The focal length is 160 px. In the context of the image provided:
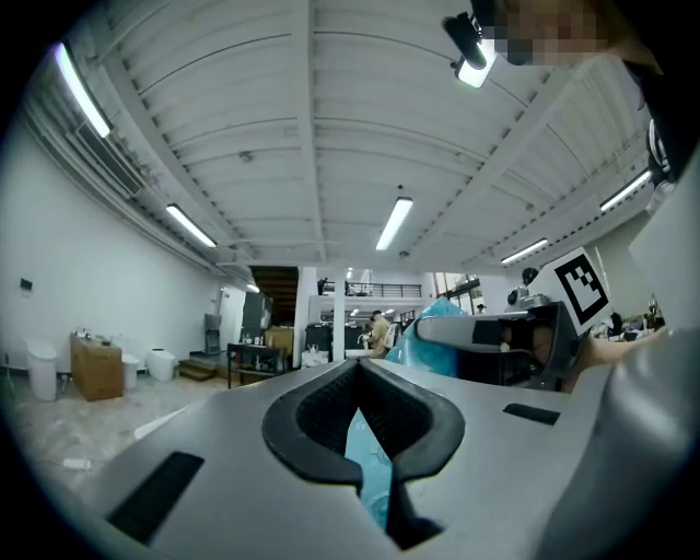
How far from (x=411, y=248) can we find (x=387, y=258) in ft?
2.319

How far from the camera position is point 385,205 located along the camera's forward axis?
7.240 ft

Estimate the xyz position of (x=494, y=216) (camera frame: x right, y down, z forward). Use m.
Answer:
(2.374, -1.078, 2.197)

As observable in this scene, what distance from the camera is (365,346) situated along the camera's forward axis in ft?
10.968

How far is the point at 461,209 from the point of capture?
1891mm

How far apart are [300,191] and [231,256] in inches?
108.10

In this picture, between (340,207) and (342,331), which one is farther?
(342,331)

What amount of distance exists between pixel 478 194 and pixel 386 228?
124.4 cm

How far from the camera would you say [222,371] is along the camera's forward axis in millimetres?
2633

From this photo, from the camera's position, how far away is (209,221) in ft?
7.116

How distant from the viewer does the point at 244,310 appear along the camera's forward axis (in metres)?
3.324

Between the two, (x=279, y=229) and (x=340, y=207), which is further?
(x=279, y=229)

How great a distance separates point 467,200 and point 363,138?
1.458 metres

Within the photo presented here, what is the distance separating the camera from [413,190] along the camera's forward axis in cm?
191.8

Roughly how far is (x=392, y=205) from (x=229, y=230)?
2.706 metres

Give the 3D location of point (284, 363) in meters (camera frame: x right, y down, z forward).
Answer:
(-1.368, 1.671, 2.962)

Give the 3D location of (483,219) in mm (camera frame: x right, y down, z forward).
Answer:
(2220, -1036, 2316)

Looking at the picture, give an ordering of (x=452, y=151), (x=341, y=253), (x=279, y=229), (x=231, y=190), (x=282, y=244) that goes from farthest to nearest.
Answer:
(x=341, y=253) > (x=282, y=244) > (x=279, y=229) > (x=231, y=190) > (x=452, y=151)

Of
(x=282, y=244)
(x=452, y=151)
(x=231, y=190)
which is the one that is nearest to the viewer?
(x=452, y=151)

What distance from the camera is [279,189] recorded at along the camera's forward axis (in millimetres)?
1868

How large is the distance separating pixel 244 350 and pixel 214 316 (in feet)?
7.253

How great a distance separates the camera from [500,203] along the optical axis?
192.3cm

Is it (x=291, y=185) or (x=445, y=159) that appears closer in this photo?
(x=445, y=159)
